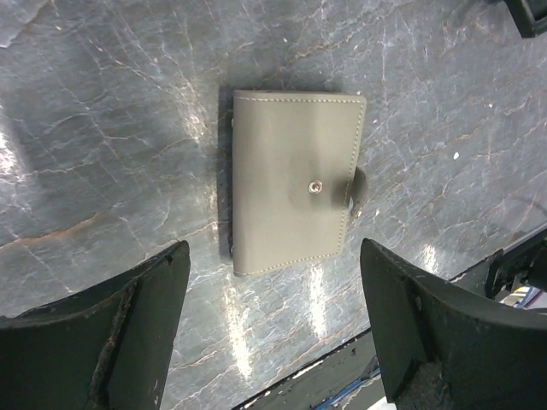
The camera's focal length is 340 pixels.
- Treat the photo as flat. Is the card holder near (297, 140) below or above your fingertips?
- above
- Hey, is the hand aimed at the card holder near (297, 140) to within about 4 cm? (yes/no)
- yes
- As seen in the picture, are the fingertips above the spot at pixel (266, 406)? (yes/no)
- yes
